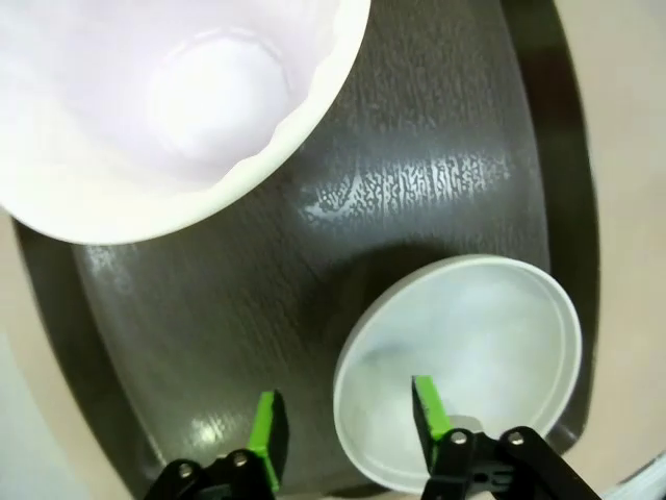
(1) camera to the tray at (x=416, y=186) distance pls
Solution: about 175 millimeters
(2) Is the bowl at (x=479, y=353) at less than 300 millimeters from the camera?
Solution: yes
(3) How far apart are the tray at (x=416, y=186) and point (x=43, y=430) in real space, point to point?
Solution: about 262 millimeters
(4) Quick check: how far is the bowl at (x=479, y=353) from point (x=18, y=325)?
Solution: about 238 millimeters
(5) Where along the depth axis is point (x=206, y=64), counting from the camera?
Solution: about 143 millimeters
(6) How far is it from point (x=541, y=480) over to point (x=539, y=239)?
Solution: about 156 millimeters
